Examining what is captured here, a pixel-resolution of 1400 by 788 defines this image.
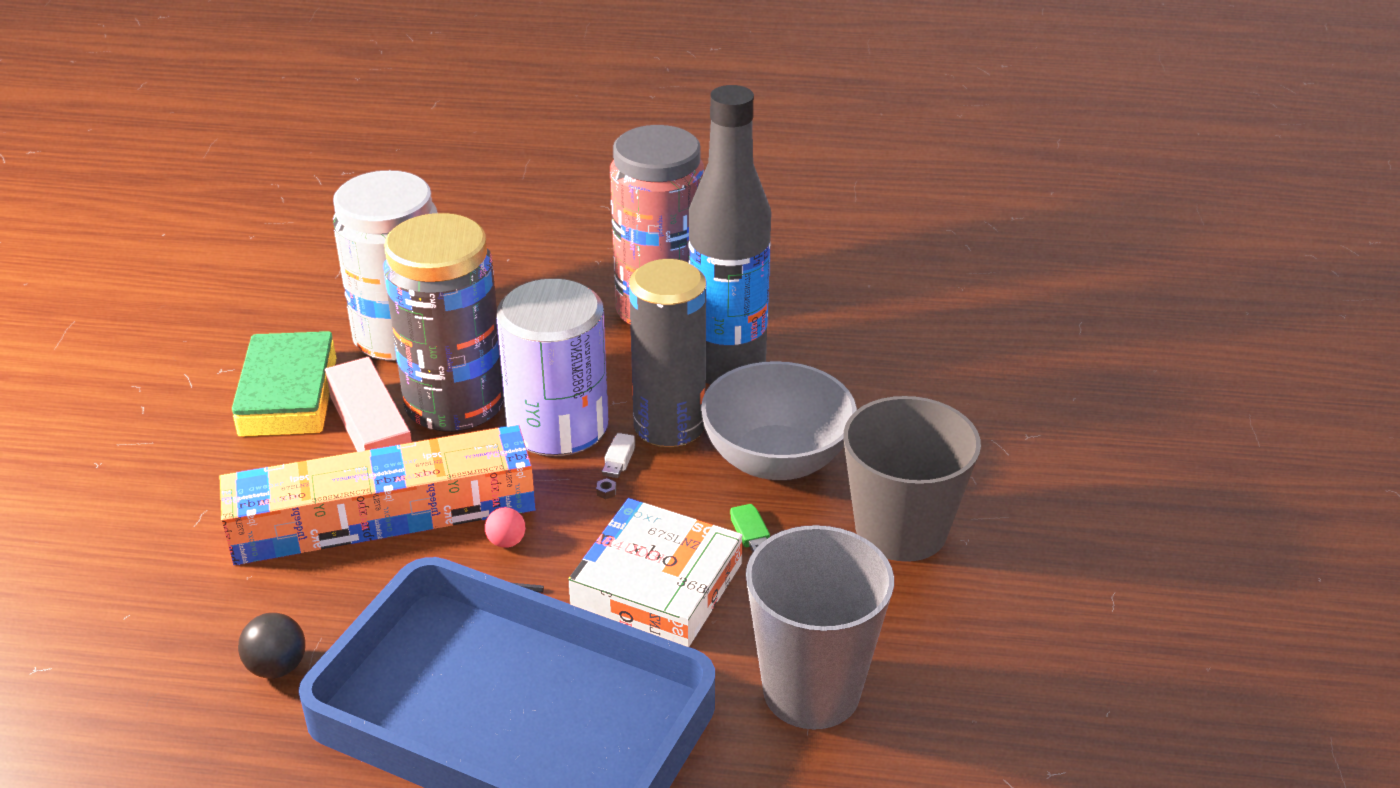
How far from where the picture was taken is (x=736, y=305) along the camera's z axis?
1.122 meters

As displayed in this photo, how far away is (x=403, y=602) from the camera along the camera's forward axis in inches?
38.17

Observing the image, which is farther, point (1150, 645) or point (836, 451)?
point (836, 451)

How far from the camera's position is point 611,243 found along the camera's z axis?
1329 mm

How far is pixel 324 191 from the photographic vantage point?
1398 millimetres

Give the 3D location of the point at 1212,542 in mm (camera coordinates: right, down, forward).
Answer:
(347, 101, 1034)

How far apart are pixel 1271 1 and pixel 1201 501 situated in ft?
2.957

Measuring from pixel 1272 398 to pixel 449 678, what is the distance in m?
0.653

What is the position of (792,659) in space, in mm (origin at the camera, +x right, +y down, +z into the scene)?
(52, 150, 862)

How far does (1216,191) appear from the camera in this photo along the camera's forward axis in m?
1.402

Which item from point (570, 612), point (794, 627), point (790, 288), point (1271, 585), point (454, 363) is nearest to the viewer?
point (794, 627)

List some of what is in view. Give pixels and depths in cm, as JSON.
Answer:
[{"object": "jar", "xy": [651, 200], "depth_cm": 114.4}, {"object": "tray", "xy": [505, 689], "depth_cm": 92.6}]

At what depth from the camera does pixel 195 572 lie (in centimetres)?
100.9

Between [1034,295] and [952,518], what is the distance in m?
0.326

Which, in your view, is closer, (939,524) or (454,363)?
(939,524)

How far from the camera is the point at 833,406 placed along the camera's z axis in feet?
3.630

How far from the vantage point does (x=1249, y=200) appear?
4.559 ft

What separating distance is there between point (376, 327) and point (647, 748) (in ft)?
1.430
